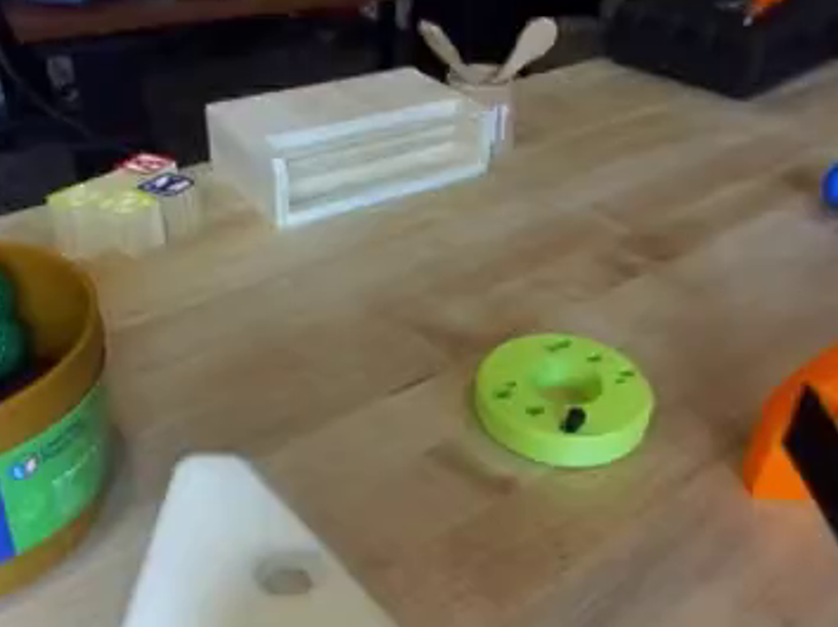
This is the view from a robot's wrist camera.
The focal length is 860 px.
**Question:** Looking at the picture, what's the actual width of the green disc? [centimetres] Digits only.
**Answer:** 8.7

